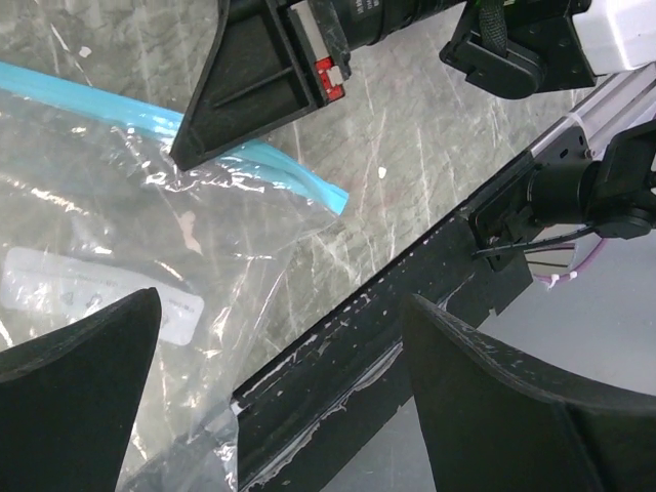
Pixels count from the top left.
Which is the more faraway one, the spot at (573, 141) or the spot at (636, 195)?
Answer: The spot at (573, 141)
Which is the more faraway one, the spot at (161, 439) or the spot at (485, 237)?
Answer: The spot at (485, 237)
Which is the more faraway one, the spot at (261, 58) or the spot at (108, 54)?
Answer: The spot at (108, 54)
